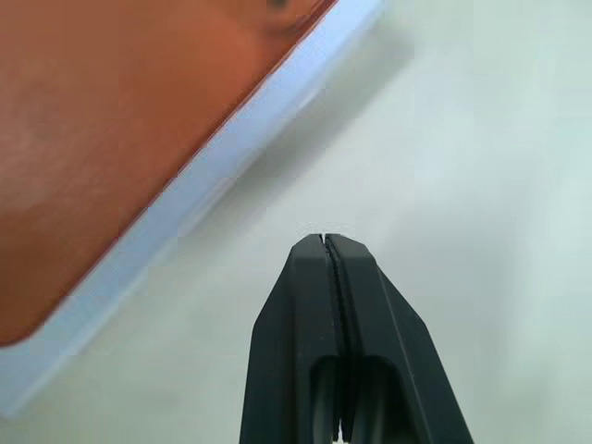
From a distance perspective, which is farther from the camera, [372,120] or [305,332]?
[372,120]

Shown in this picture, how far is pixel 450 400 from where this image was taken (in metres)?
0.056

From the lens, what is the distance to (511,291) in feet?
0.506

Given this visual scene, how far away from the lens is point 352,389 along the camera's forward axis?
6.3cm

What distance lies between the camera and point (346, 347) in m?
0.063

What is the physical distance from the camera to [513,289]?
0.155 m

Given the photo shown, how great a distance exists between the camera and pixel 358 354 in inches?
2.35

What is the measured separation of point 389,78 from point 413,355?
134 millimetres

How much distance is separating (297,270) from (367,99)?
10.9 cm

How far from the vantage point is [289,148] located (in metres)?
0.143

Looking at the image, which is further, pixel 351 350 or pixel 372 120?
pixel 372 120

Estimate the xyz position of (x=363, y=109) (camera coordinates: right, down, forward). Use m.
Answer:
(0.031, -0.048, 0.157)

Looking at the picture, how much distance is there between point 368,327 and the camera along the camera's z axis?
2.46 inches

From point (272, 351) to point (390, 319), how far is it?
22mm

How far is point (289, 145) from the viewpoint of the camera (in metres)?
0.143

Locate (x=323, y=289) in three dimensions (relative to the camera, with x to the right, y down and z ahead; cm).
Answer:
(0.6, 1.3, 7.0)

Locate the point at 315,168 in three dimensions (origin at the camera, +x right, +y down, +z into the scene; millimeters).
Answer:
(10, -22, 149)

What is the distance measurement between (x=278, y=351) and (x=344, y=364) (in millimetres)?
11
